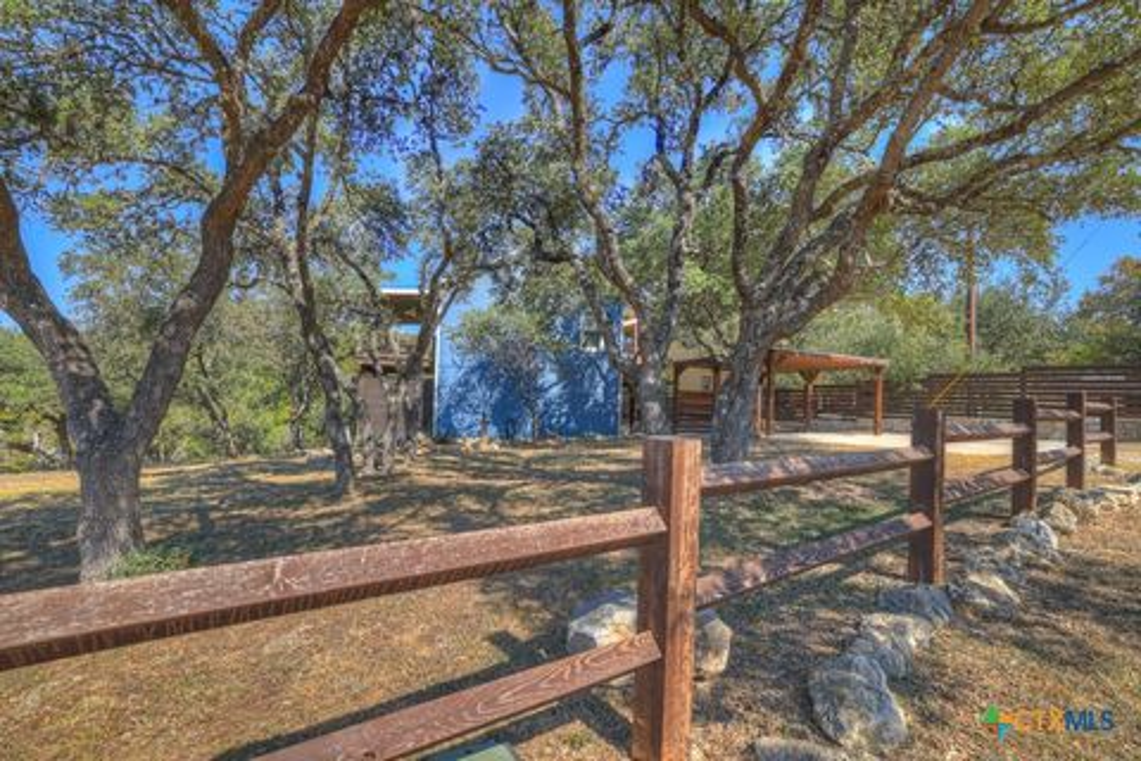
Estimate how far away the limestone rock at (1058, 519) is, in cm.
468.4
